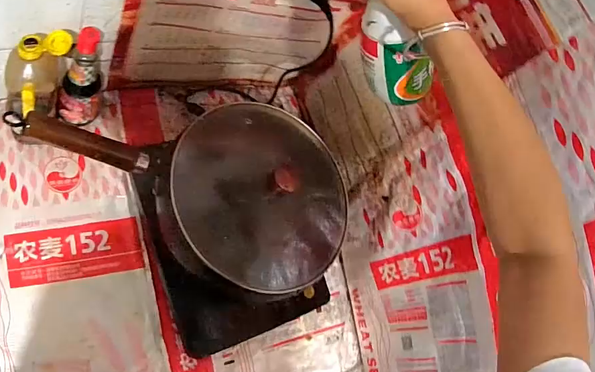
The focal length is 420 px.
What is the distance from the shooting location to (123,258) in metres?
0.61

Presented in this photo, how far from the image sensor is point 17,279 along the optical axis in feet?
1.66

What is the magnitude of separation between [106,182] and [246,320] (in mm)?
325

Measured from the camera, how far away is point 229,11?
1.918ft

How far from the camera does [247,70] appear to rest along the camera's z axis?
31.23 inches

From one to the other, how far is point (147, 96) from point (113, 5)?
9.93 inches

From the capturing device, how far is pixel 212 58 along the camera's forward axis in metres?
0.71

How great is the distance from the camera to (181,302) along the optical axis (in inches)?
22.72

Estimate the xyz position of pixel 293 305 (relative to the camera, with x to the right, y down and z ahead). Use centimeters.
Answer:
(-0.3, 20.0, 68.6)

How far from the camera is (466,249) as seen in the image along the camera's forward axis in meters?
0.57

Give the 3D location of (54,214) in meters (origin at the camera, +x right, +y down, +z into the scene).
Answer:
(-0.380, 0.043, 0.570)

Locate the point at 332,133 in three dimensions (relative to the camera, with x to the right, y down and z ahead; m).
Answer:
(0.071, -0.102, 0.808)

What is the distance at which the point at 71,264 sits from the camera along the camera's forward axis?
22.11 inches

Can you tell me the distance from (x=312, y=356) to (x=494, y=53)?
1.948 ft

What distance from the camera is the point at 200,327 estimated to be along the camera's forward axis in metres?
0.60
